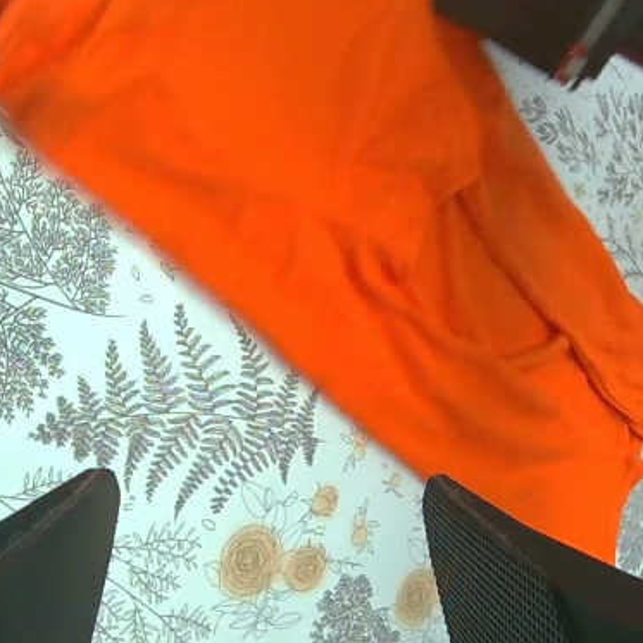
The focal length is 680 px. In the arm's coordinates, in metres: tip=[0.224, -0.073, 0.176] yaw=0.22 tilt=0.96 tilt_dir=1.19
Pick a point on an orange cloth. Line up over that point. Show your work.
Orange cloth: at (321, 145)
Where the gripper would land: (19, 404)
Error right in the image ~ 0.153 m
Error up in the image ~ 0.121 m
Image right, in the arm's axes = (cos(yaw), sin(yaw)) = (cos(0.22), sin(0.22)) = (0.976, 0.218)
Image up, in the arm's axes = (-sin(yaw), cos(yaw)) = (-0.218, 0.976)
Move = error right * image right + error up * image up = 0.153 * (0.976, 0.218) + 0.121 * (-0.218, 0.976) = (0.123, 0.151) m
Target = tip + move = (0.224, -0.073) + (0.123, 0.151) = (0.347, 0.078) m
Length of the move = sqrt(0.123**2 + 0.151**2) = 0.195 m
Already lined up (within 0.02 m)? 0.195 >= 0.02, so no
